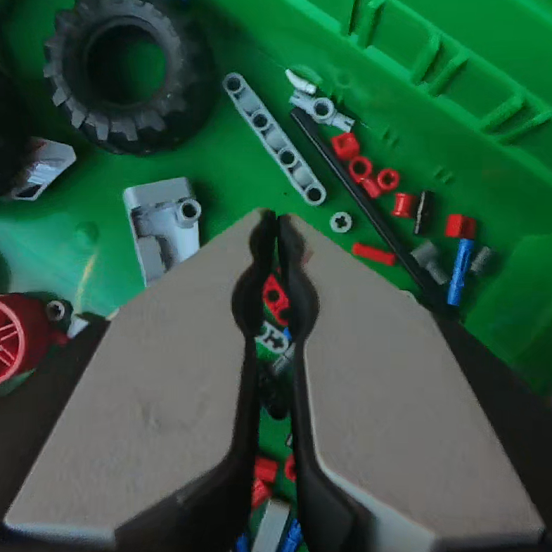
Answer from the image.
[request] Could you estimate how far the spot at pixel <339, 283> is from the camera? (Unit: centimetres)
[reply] 10.5 cm.
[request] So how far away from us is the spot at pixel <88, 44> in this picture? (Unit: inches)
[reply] 7.4 in.
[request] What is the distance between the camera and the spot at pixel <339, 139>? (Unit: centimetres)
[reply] 20.3 cm.
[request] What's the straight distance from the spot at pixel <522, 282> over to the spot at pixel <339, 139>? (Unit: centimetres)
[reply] 7.9 cm.
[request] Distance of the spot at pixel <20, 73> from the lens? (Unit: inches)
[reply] 8.2 in.
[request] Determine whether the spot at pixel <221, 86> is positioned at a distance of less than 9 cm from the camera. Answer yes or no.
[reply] No.
